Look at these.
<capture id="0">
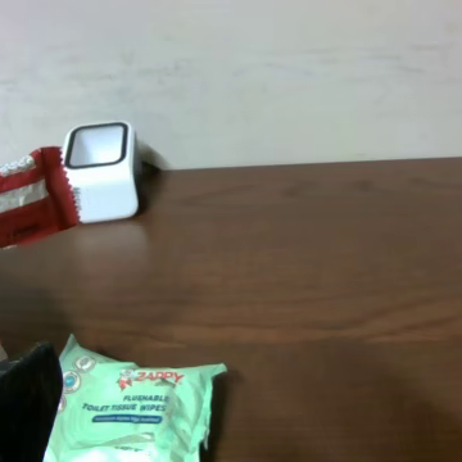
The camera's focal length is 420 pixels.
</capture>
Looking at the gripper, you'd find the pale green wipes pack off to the left in this shot.
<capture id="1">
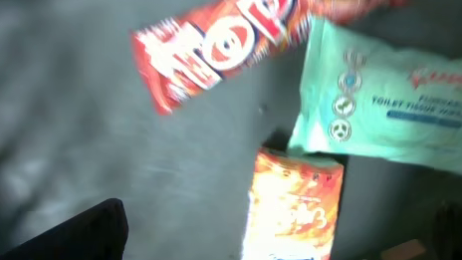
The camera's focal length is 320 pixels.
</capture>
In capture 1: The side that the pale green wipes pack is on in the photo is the right.
